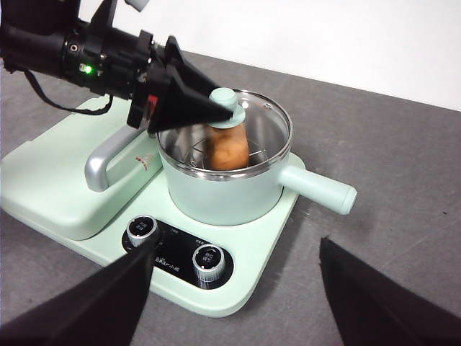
| the curved steel handle at (98, 160) depth value | 37 centimeters |
| left or right the curved steel handle at (98, 160) | left |
